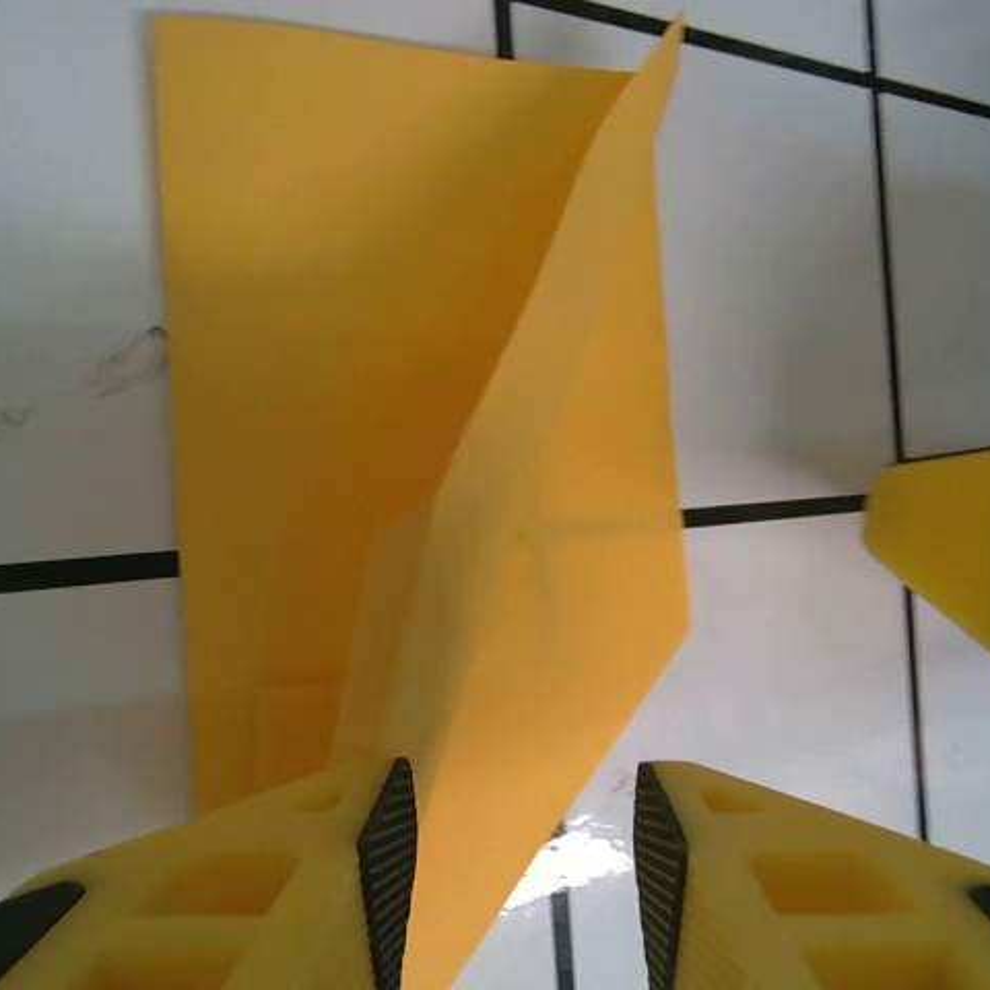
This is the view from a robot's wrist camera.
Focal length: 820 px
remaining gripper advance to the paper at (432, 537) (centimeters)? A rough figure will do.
5 cm.
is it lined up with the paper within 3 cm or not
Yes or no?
Yes.
